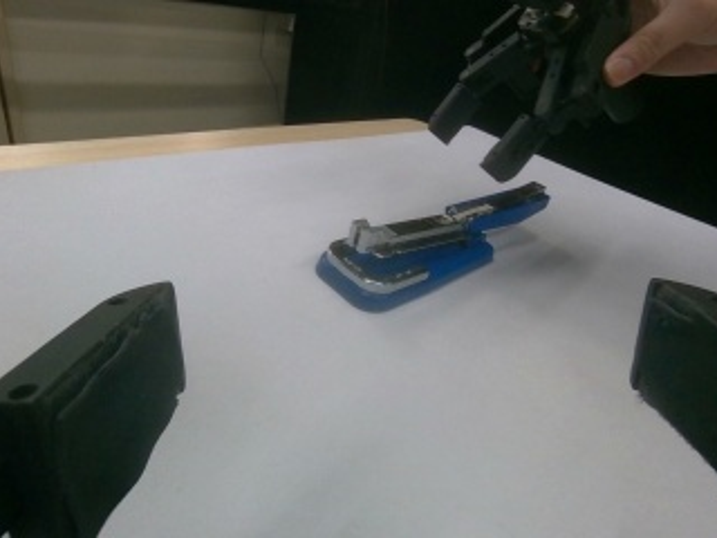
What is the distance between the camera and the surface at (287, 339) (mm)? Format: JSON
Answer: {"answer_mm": 246}
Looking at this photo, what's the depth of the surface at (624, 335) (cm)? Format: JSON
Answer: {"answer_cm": 31.2}
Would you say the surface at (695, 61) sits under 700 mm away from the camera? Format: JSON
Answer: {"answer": true}
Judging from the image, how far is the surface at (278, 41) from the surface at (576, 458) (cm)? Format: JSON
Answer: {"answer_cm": 163.6}
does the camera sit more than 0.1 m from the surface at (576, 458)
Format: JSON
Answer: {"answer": true}
